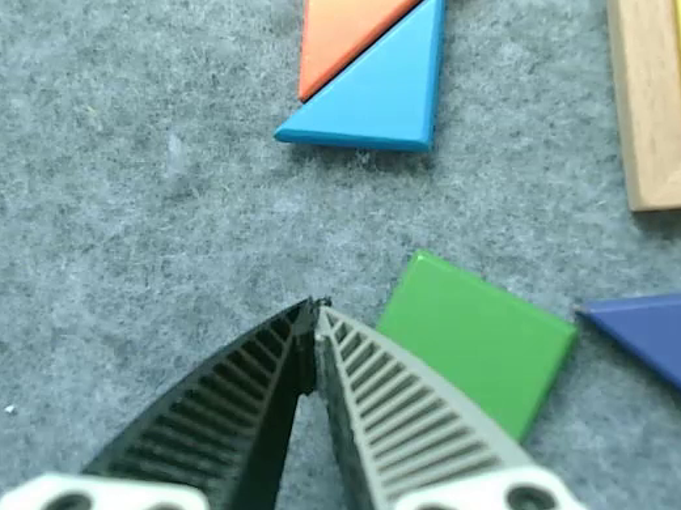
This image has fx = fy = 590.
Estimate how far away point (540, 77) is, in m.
0.127
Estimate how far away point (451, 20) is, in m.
0.131
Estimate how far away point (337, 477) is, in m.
0.131
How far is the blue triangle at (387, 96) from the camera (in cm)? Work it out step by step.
True size: about 2.4 cm
Edge pixels: (356, 60), (430, 145)
Apparent size = sqrt((430 - 356)^2 + (145 - 60)^2) = 113 px
Distance from the camera = focal length * true size / apparent size = 590 * 2.4 / 113 = 12.5 cm
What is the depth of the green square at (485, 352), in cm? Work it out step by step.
True size: about 3.5 cm
Edge pixels: (387, 303), (549, 384)
Apparent size = sqrt((549 - 387)^2 + (384 - 303)^2) = 181 px
Distance from the camera = focal length * true size / apparent size = 590 * 3.5 / 181 = 11.4 cm
